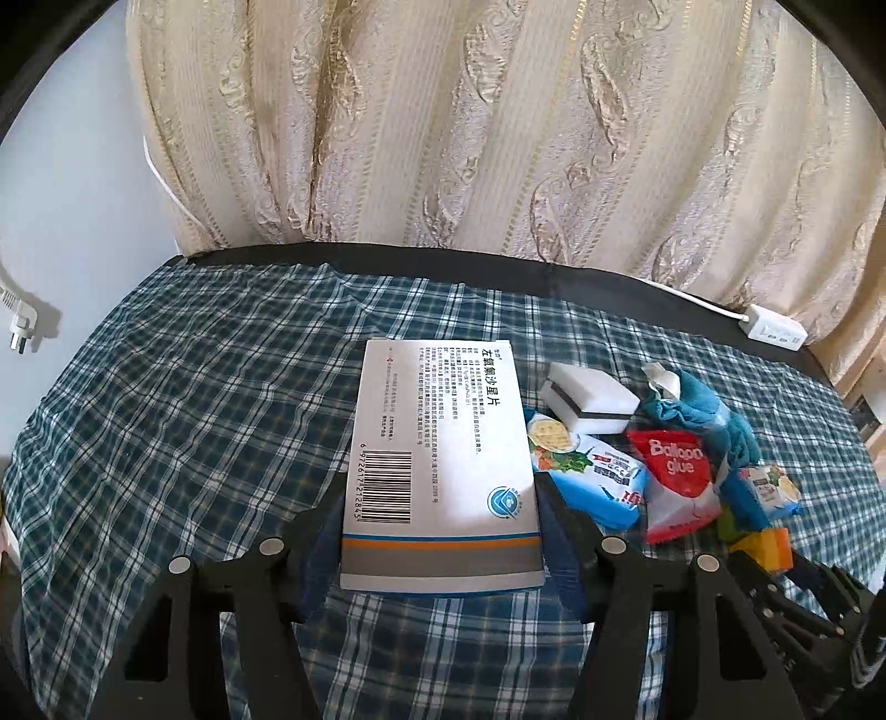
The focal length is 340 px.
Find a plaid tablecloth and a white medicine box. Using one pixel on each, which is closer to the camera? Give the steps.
Plaid tablecloth: pixel (193, 420), depth ~ 20.1 cm
White medicine box: pixel (439, 459), depth ~ 11.0 cm
Comparison: 11.0 < 20.1
Closer to the camera: white medicine box
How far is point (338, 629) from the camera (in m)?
0.127
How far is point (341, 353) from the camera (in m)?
0.258
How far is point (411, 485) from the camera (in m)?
0.105
